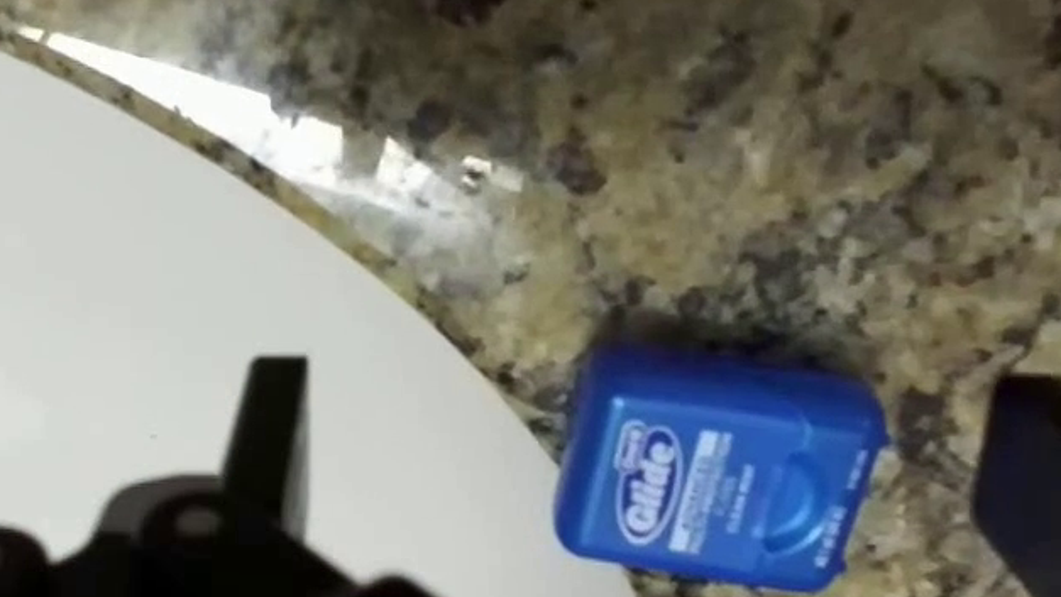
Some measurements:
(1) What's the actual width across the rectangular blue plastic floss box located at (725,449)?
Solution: Approx. 5.1 cm
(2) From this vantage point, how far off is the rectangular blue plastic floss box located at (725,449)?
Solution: Approx. 21.0 cm
